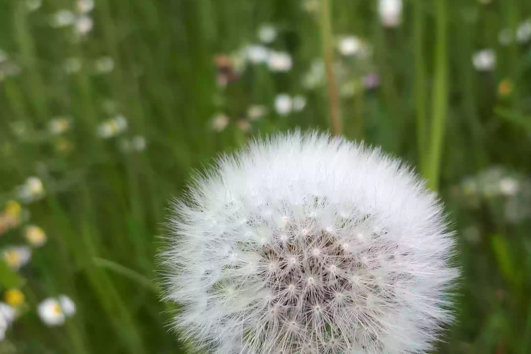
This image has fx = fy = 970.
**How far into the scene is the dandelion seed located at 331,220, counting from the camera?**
17.9 cm

